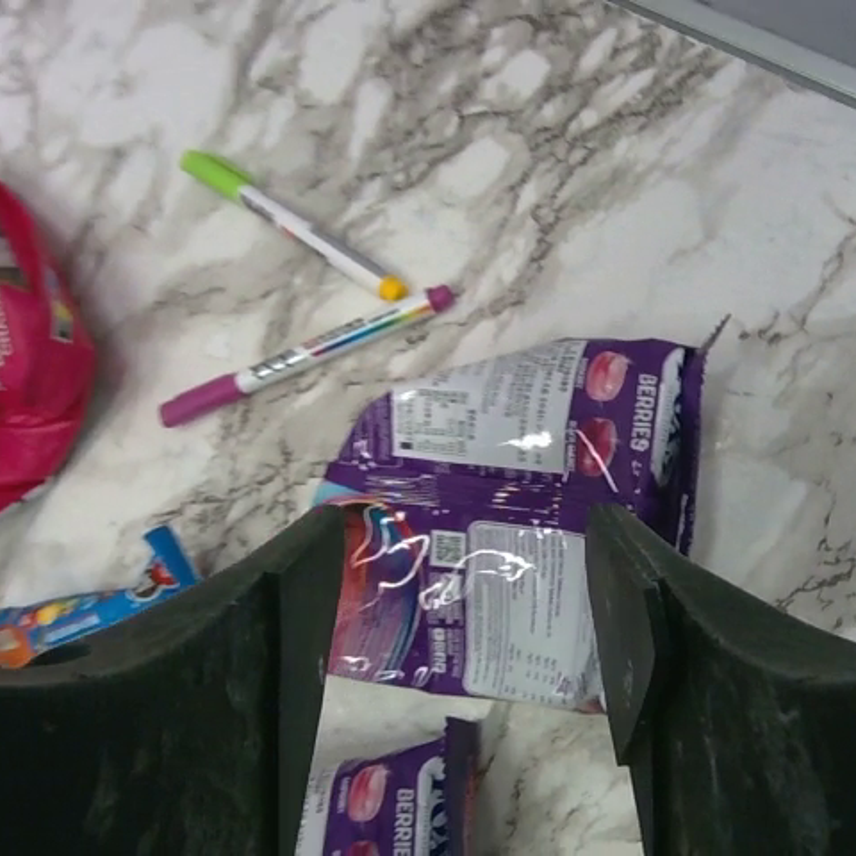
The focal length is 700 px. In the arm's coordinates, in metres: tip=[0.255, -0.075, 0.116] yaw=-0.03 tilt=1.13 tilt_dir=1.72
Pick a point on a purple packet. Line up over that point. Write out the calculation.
Purple packet: pixel (468, 477)
Where the gripper would land: (550, 537)
Offset right in the picture ≈ -0.026 m
Offset up in the picture ≈ 0.019 m
Picture right, in the arm's axes = (cos(yaw), sin(yaw)) = (cos(-0.03), sin(-0.03)) = (1.000, -0.030)
Picture up, in the arm's axes = (-sin(yaw), cos(yaw)) = (0.030, 1.000)
Move = offset right · picture right + offset up · picture up = -0.026 · (1.000, -0.030) + 0.019 · (0.030, 1.000) = (-0.025, 0.020) m
Goal = tip + move = (0.255, -0.075) + (-0.025, 0.020) = (0.230, -0.055) m
Distance to move = √((-0.025)² + 0.020²) = 0.032 m
Lined up before the move (within 0.02 m)? 0.032 ≥ 0.02, so no
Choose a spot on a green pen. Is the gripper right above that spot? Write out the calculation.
Green pen: pixel (205, 168)
Where the gripper would land: (550, 537)
Offset right in the picture ≈ -0.166 m
Offset up in the picture ≈ 0.176 m
Picture right, in the arm's axes = (cos(yaw), sin(yaw)) = (cos(-0.03), sin(-0.03)) = (1.000, -0.030)
Picture up, in the arm's axes = (-sin(yaw), cos(yaw)) = (0.030, 1.000)
Move = offset right · picture right + offset up · picture up = -0.166 · (1.000, -0.030) + 0.176 · (0.030, 1.000) = (-0.161, 0.181) m
Goal = tip + move = (0.255, -0.075) + (-0.161, 0.181) = (0.094, 0.106) m
Distance to move = √((-0.161)² + 0.181²) = 0.242 m
Lined up (within 0.02 m)? 0.242 ≥ 0.02, so no
